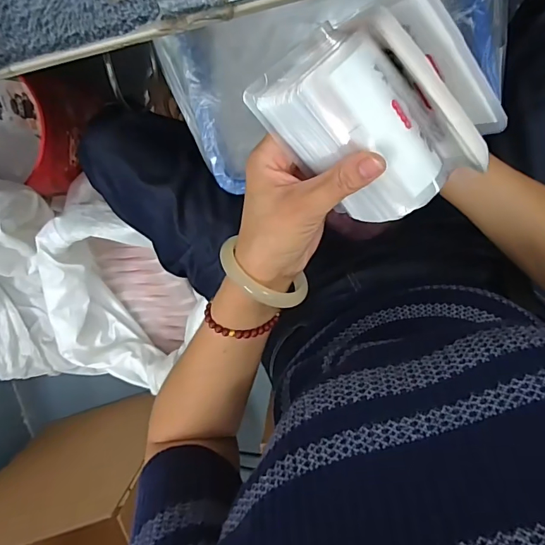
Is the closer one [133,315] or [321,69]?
[321,69]

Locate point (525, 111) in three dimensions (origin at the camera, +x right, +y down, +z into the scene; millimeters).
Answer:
(293, -187, 470)

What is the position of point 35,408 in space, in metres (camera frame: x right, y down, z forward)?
(-0.643, 0.358, 1.301)

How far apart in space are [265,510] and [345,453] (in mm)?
49

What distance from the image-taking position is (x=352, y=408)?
0.251 meters

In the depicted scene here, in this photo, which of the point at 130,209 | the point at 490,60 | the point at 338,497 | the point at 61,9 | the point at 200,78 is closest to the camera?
the point at 338,497

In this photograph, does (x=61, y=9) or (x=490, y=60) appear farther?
(x=490, y=60)

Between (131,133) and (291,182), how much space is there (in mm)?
377

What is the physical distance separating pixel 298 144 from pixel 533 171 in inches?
14.00

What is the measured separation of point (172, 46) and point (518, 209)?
0.418m

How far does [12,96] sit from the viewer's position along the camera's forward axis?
0.830m

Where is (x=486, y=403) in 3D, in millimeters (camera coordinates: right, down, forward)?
(109, 65, 226)

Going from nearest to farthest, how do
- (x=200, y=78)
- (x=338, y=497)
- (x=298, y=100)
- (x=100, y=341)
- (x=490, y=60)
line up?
(x=338, y=497), (x=298, y=100), (x=490, y=60), (x=200, y=78), (x=100, y=341)

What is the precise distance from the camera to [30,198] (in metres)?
0.771

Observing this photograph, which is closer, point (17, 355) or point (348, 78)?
point (348, 78)

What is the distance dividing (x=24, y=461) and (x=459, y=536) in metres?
1.262

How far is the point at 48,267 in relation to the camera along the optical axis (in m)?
0.788

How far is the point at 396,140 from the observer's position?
0.264 meters

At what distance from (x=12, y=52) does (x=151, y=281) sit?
59.0 centimetres

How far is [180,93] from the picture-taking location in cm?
52.2

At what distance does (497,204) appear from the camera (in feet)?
1.278

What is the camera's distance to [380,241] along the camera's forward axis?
0.568 m

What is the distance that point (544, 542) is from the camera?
0.178 metres
